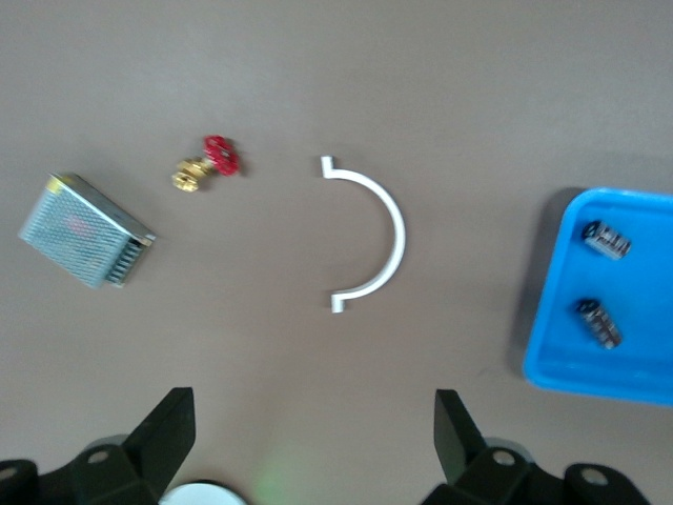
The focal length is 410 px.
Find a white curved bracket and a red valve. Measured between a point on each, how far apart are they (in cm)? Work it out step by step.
White curved bracket: pixel (330, 173), depth ≈ 48.4 cm
Red valve: pixel (218, 149), depth ≈ 46.6 cm
Offset in the image plane ≈ 13.1 cm
Depth offset = 48.4 - 46.6 = 1.8 cm
Distance = √(offset in the image plane² + depth offset²) = √(13.1² + 1.8²) = 13.2 cm
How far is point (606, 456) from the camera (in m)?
0.590
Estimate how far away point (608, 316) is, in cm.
50.7
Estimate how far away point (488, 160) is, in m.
0.489
